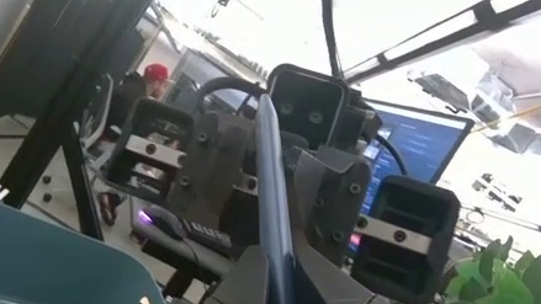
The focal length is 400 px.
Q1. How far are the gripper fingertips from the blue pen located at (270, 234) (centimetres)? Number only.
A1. 0.8

